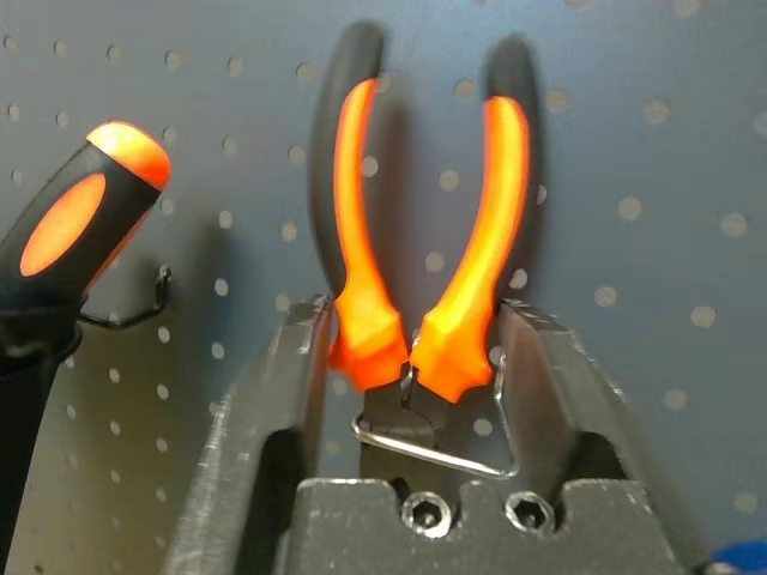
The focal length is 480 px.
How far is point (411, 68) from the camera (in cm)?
14.2
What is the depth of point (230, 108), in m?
0.163
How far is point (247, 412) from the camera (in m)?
0.088
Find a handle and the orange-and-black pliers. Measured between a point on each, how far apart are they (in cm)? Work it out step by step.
Handle: at (368, 350), depth: about 13.5 cm
Orange-and-black pliers: at (448, 358), depth: about 13.8 cm
Difference across the image: about 2.3 cm
Depth difference = 13.8 - 13.5 = 0.3 cm
Distance = sqrt(difference across the image^2 + depth difference^2) = sqrt(2.3^2 + 0.3^2) = 2.3 cm
